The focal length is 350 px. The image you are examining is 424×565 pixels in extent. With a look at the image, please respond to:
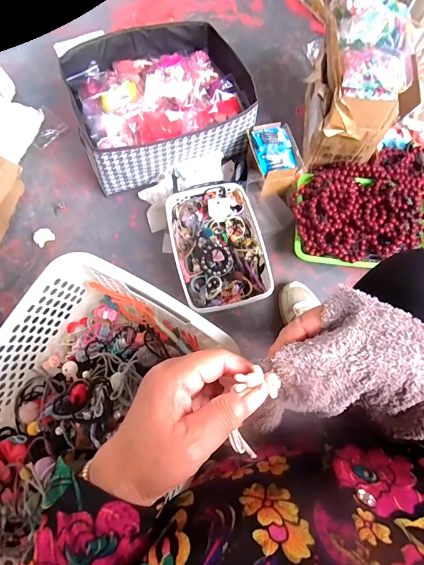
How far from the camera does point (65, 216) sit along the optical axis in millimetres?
909

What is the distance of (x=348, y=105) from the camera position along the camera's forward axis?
743 millimetres

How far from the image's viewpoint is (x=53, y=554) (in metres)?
0.200

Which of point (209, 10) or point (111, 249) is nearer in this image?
point (111, 249)

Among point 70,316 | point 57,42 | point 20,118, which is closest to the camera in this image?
point 70,316

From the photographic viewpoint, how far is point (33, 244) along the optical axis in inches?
34.25

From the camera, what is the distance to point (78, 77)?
87.2 centimetres

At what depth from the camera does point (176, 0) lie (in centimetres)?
121.5

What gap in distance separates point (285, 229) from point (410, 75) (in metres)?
0.409

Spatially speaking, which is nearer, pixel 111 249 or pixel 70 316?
pixel 70 316

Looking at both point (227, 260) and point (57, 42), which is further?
point (57, 42)

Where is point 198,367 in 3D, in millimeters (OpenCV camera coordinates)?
(-9, 55, 228)

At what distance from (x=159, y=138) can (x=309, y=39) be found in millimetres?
744

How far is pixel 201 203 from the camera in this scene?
84.3 centimetres

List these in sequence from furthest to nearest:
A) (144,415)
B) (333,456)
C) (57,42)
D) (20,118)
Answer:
(57,42) → (20,118) → (333,456) → (144,415)

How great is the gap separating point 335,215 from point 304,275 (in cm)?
16.1

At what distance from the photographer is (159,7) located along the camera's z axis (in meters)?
1.193

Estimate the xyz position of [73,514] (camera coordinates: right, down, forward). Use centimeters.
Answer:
(-7.9, 13.3, 20.0)

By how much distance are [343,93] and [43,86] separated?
843 mm

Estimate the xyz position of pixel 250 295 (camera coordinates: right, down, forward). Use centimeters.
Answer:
(8.8, 2.9, 79.1)

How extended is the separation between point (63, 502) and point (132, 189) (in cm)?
81.6

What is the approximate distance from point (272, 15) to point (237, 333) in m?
1.102

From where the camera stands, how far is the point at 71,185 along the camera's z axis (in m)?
0.934
